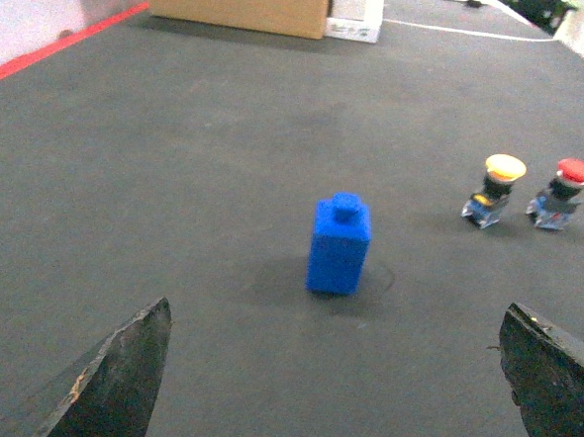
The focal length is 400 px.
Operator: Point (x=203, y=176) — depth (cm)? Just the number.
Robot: 50.3
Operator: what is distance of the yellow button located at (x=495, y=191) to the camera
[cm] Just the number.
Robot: 43.3
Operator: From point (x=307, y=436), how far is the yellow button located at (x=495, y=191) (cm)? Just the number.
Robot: 32.3
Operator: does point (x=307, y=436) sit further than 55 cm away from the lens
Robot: Nope
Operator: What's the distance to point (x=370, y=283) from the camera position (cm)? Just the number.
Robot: 37.8
